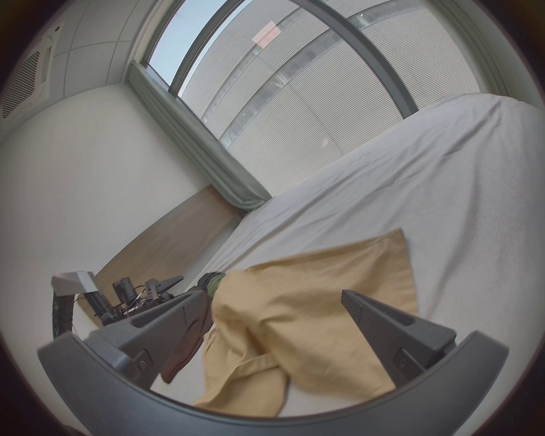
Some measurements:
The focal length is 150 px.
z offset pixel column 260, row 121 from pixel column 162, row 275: 28.6 cm.
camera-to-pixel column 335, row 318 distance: 16.1 cm.
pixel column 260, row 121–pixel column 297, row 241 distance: 107.3 cm.
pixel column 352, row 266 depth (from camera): 21.0 cm.
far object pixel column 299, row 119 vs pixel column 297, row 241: Pixel column 299, row 119.
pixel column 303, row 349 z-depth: 13.1 cm.
